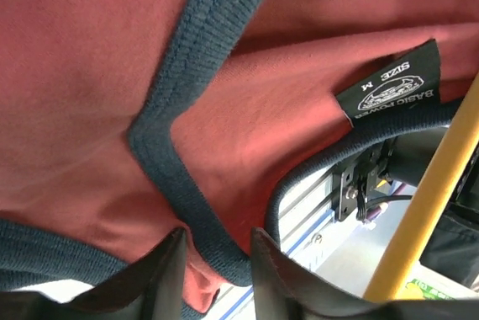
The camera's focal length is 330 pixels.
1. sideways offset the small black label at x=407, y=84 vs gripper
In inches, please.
Something like 3.8 inches right.
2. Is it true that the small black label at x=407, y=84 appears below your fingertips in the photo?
No.
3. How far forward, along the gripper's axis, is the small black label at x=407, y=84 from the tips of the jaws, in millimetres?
The small black label at x=407, y=84 is 70 millimetres ahead.
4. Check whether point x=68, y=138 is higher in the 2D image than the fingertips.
Yes.
